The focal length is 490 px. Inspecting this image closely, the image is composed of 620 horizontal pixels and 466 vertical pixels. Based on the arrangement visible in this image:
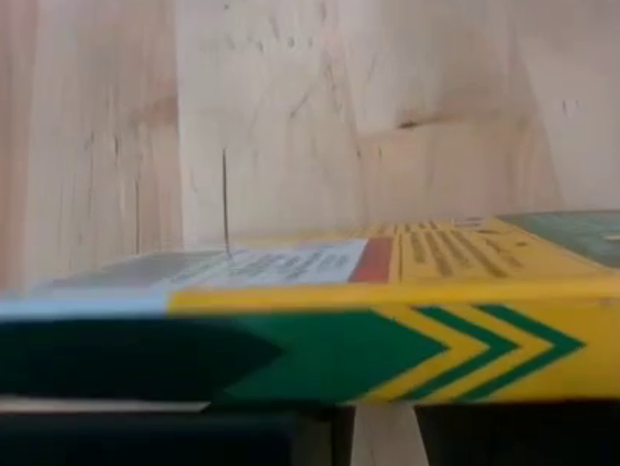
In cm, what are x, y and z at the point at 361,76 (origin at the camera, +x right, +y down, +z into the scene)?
(1.3, -3.8, 12.1)

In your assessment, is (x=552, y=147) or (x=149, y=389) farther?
(x=552, y=147)

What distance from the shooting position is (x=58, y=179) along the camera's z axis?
13.3 cm

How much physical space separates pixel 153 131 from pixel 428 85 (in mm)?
71

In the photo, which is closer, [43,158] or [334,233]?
[334,233]

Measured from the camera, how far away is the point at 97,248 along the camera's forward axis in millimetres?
124

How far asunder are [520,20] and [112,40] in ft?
0.360

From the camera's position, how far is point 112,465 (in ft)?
0.123

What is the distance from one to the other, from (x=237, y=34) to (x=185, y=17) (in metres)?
0.017

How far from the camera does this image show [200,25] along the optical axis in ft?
0.446

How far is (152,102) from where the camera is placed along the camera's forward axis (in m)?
0.133

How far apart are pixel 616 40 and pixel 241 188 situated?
9.5cm

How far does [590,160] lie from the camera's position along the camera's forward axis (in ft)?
0.346

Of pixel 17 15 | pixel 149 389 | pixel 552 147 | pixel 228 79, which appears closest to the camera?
pixel 149 389

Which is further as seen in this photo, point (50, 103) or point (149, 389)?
point (50, 103)

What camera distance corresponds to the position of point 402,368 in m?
0.042

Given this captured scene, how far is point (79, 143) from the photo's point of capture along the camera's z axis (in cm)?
13.5

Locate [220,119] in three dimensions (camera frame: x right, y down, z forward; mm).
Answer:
(-22, -29, 127)

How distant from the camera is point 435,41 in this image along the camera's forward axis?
0.120 m

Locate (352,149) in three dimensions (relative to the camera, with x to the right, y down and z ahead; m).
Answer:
(0.010, -0.020, 0.117)

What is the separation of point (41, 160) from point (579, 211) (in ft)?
0.440

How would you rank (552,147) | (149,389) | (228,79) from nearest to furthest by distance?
(149,389), (552,147), (228,79)

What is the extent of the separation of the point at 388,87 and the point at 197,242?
0.059m
